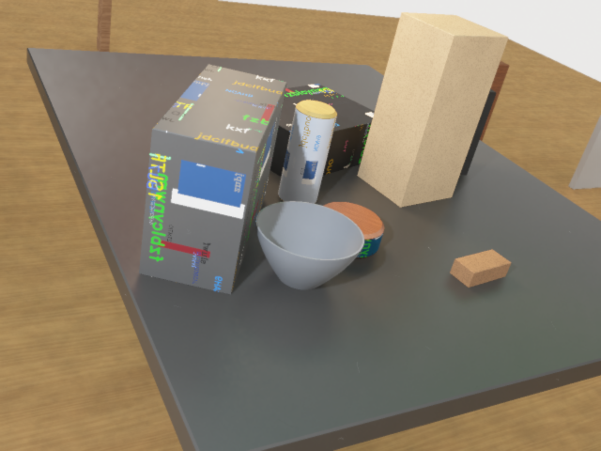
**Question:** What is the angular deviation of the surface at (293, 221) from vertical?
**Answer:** 26 deg

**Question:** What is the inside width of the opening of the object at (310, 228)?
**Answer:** 0.114 meters

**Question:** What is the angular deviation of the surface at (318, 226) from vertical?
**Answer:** 26 deg

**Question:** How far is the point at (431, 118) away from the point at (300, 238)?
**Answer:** 0.259 meters

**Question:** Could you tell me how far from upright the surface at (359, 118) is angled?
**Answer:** 90 deg

